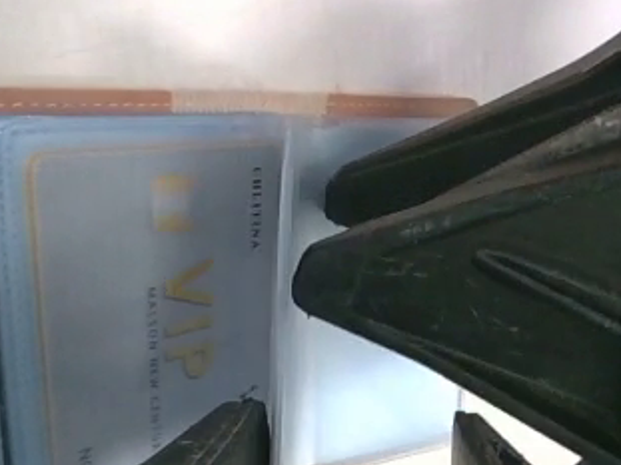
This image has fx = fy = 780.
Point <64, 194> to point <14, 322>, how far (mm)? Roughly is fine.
25
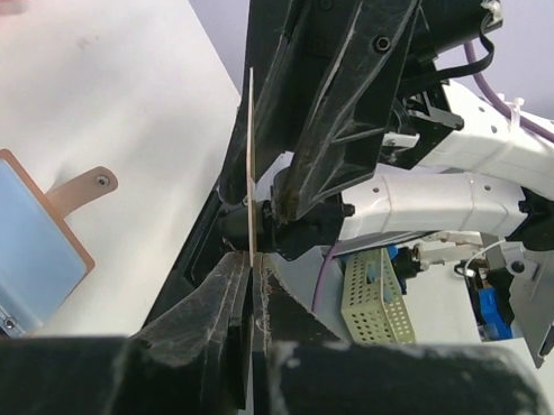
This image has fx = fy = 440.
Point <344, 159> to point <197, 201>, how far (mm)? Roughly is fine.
309
